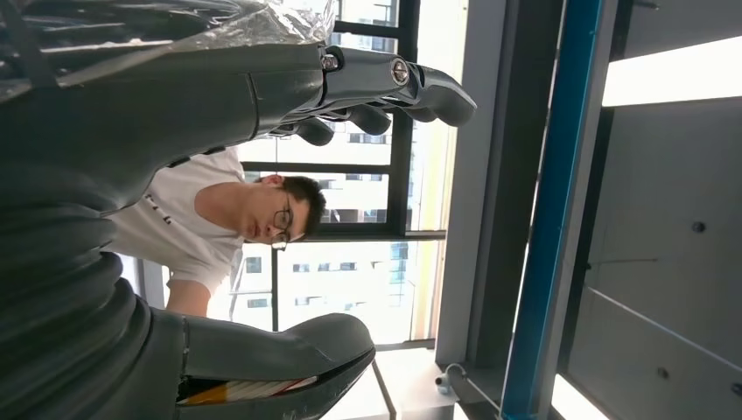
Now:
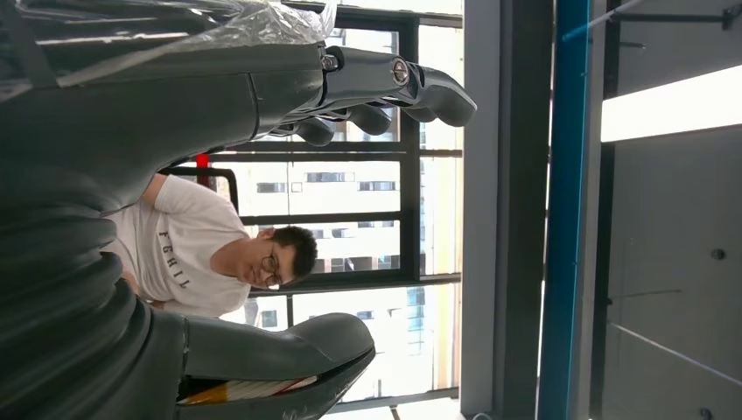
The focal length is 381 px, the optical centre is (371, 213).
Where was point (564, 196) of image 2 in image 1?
[558, 160]
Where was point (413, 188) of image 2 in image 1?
[404, 144]
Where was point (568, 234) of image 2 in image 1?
[557, 199]
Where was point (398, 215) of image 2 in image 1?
[387, 170]
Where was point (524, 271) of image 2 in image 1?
[509, 233]
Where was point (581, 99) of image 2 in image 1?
[587, 60]
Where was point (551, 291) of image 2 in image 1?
[534, 255]
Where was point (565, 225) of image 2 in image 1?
[555, 189]
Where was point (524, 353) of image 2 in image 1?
[501, 310]
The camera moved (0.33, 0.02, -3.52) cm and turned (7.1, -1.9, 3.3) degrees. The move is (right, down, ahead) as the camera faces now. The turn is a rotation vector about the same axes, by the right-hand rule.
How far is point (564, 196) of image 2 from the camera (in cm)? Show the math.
Same point in image 1: (558, 160)
Lens distortion: small
With the camera's turn undone = (558, 160) rotated by (-7.1, 1.9, -3.3) degrees = (570, 196)
Parallax in x = 570 - 564 = 6 px, too small to triangulate
Depth by eye ≈ 172.1 cm
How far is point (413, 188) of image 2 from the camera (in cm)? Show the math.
Same point in image 1: (404, 144)
Lens distortion: small
With the camera's turn undone = (404, 144) rotated by (-7.1, 1.9, -3.3) degrees = (414, 190)
Parallax in y = 190 - 188 = 2 px, too small to triangulate
Depth by eye ≈ 311.9 cm
